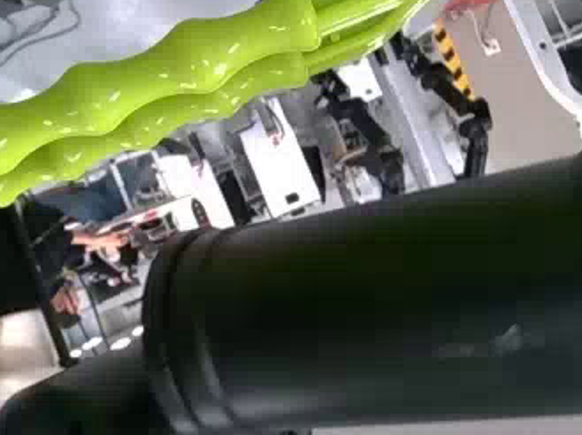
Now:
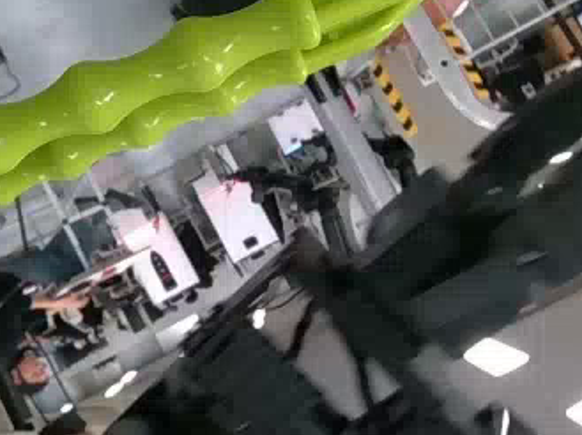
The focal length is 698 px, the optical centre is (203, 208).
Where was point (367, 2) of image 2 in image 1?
moved
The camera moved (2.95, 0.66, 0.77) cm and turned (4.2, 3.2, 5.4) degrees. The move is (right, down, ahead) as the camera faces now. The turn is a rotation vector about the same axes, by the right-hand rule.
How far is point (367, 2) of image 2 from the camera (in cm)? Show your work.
In image 1: it moved, so can't triangulate
Estimated depth ≈ 15.1 cm
